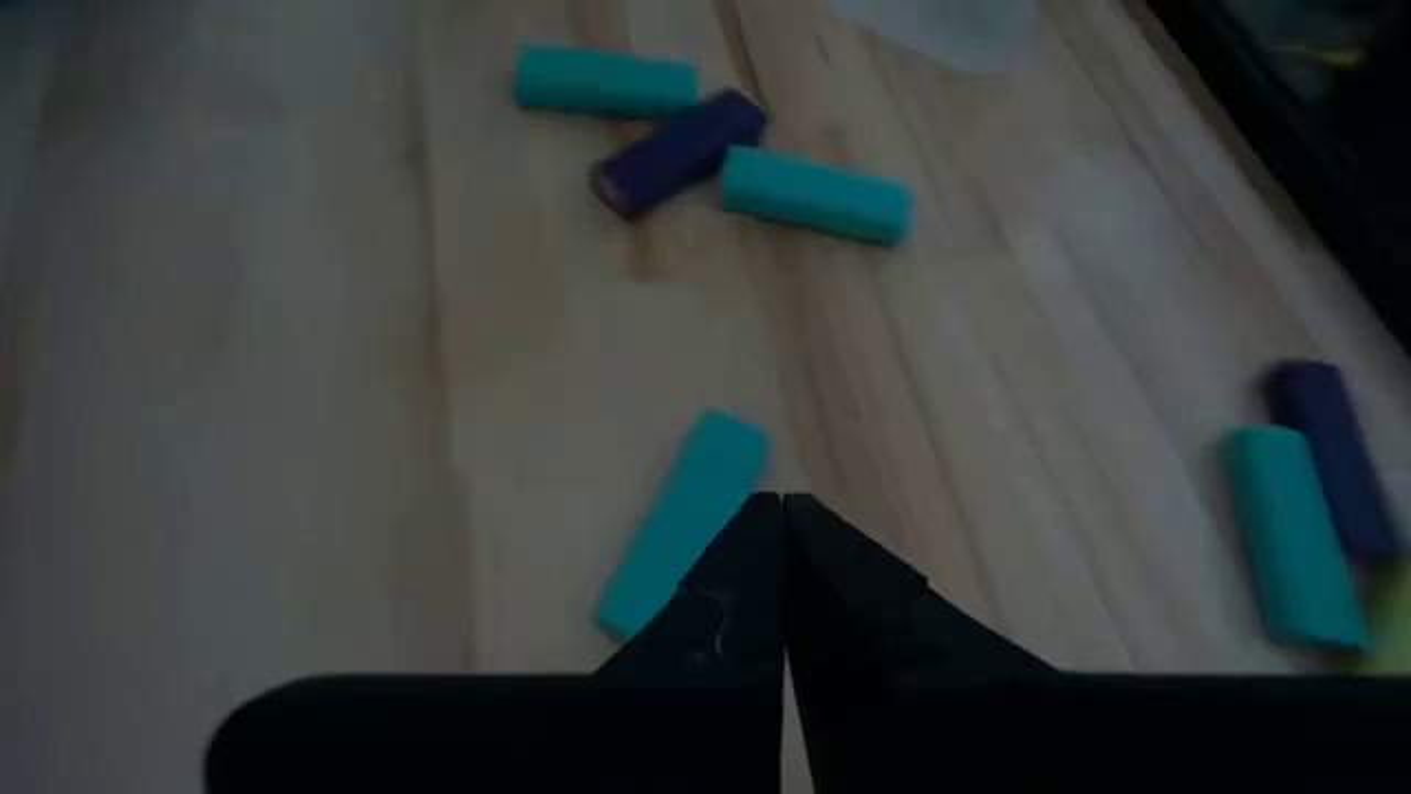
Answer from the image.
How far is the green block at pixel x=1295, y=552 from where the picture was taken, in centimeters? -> Approximately 23.4 centimeters.
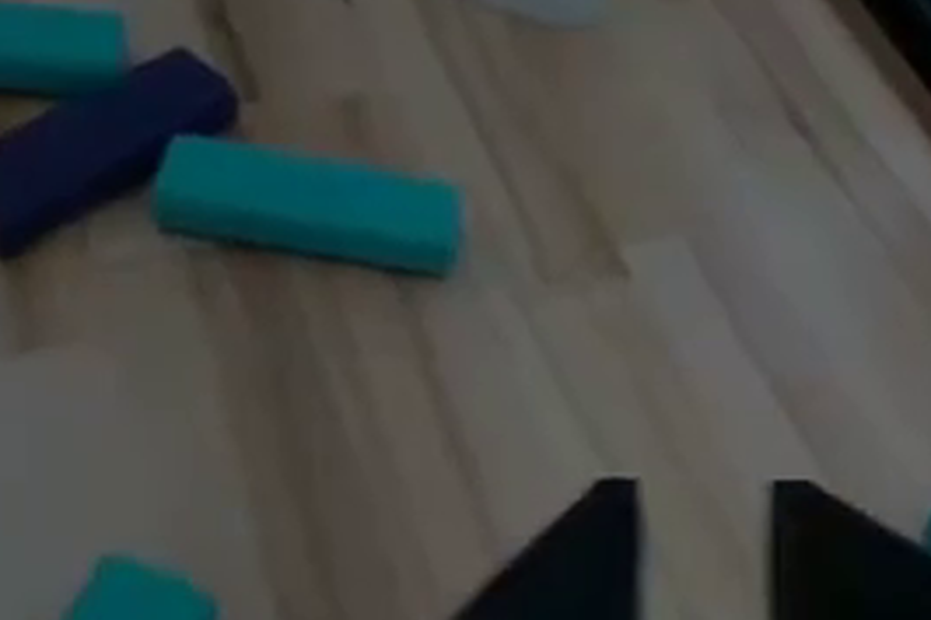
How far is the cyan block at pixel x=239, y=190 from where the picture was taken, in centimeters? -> Approximately 28.4 centimeters.
